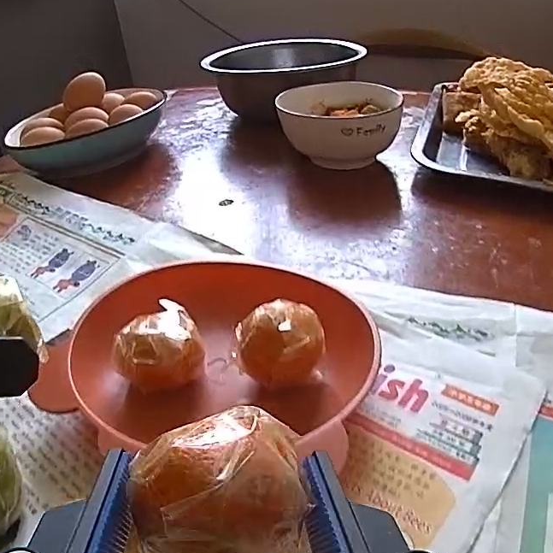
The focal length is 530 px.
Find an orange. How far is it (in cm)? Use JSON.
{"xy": [282, 345], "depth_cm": 22.9}
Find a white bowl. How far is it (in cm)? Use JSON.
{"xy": [334, 141], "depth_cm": 40.4}
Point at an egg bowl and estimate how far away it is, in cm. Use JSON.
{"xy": [106, 149], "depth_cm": 49.2}
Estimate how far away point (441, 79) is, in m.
1.055
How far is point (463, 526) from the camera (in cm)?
18.6
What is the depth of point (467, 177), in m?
0.369
